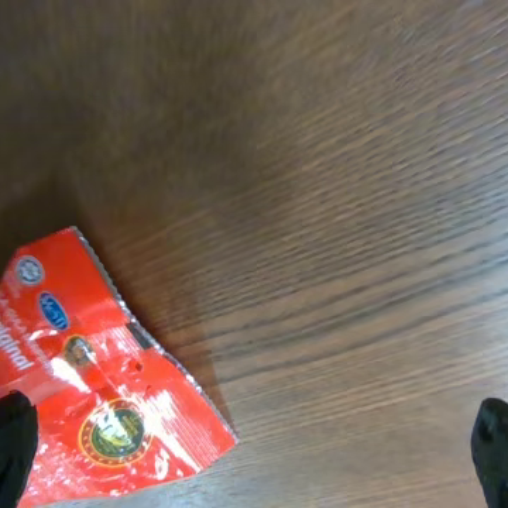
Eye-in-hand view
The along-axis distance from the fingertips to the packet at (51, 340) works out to 6.3 cm.
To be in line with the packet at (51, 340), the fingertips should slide 7.2 cm left.
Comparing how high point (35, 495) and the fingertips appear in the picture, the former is lower.
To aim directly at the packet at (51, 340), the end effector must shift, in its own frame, down.
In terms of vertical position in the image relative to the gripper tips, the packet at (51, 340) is further up.
